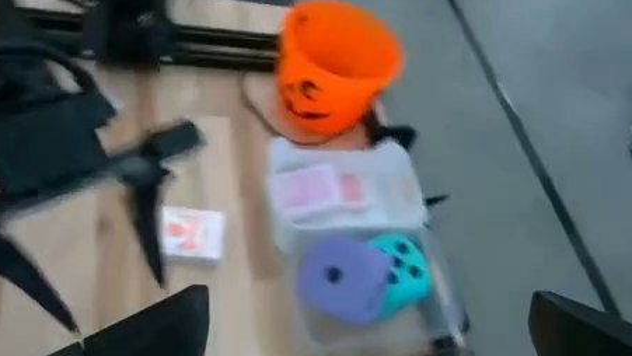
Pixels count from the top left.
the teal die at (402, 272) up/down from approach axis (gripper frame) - down: 18.1cm
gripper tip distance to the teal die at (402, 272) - 43.6cm
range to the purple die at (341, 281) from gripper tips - 35.0cm
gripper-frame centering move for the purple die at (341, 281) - right: 0.1cm and down: 15.4cm
